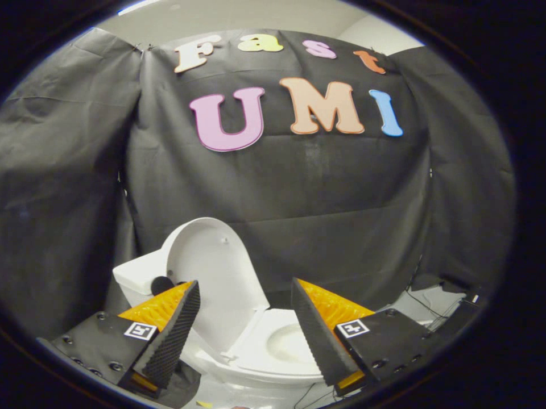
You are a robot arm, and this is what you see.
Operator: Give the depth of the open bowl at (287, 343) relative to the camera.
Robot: around 39.5cm
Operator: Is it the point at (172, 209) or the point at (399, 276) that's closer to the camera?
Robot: the point at (172, 209)
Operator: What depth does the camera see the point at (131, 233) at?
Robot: around 55.7cm
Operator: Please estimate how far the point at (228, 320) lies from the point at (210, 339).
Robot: around 9.7cm
